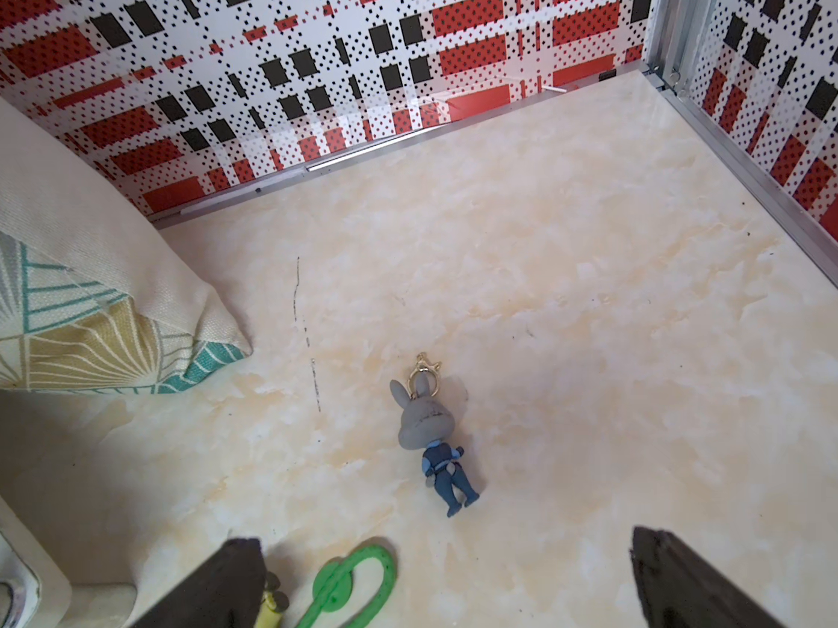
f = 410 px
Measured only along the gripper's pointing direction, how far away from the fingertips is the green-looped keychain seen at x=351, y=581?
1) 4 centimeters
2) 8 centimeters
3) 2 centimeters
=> 2
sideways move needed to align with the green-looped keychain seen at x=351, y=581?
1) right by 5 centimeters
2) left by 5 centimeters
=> 2
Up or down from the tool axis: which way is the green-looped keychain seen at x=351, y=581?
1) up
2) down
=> 2
